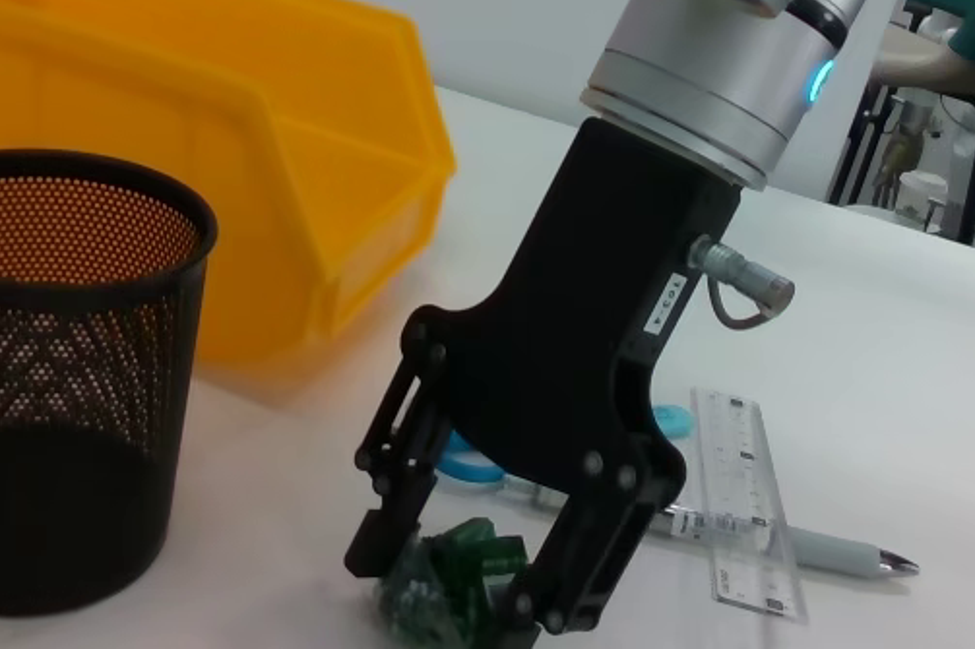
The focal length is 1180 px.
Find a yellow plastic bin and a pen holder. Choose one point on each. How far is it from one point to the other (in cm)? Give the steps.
Yellow plastic bin: pixel (53, 30), depth ≈ 41.5 cm
Pen holder: pixel (57, 425), depth ≈ 30.5 cm
Offset in the image plane ≈ 12.4 cm
Depth offset = 41.5 - 30.5 = 11.0 cm
Straight-line distance = √(offset in the image plane² + depth offset²) = √(12.4² + 11.0²) = 16.6 cm
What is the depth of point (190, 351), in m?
0.33
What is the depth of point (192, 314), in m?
0.33
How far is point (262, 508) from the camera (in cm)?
38.9
